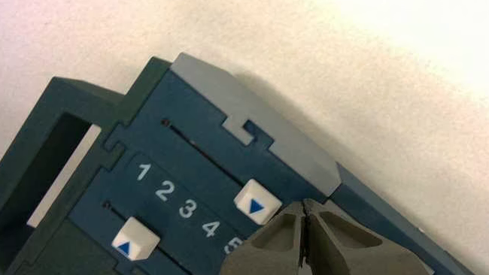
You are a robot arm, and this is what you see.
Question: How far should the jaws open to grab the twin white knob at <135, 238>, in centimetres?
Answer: 1.9 centimetres

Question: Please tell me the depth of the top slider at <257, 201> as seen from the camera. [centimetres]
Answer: 14.3 centimetres

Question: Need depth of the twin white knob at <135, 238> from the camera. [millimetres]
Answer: 153 millimetres

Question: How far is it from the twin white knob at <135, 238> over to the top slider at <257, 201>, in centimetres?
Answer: 6.4 centimetres

